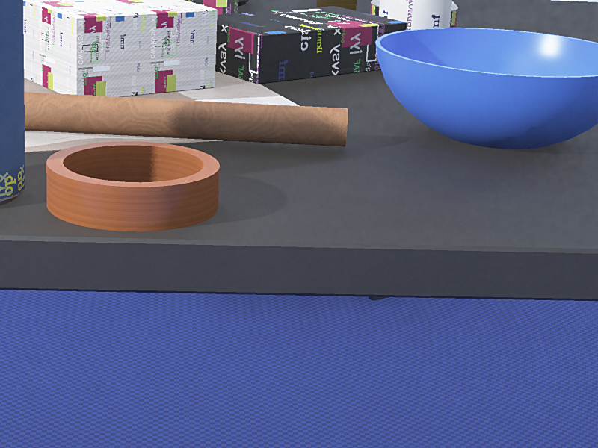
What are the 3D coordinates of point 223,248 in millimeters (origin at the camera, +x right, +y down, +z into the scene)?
(-38, 12, 681)

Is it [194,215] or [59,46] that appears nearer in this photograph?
[194,215]

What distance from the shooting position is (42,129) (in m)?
0.864

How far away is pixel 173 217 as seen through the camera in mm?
693

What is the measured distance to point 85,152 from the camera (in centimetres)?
74.7

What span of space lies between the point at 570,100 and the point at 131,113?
0.280m

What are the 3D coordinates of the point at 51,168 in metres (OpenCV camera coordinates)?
(-0.131, -0.029, 0.705)

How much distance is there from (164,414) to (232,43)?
1.199 metres

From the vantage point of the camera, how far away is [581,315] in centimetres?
268.9

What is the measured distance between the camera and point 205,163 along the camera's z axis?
73.1 cm

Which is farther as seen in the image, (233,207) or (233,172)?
(233,172)

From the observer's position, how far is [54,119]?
2.813 feet

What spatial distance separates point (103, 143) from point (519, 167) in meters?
0.268

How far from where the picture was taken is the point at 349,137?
905 mm

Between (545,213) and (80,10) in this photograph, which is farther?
(80,10)

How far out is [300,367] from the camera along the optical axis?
237.0 cm

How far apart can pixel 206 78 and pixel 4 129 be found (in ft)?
1.101
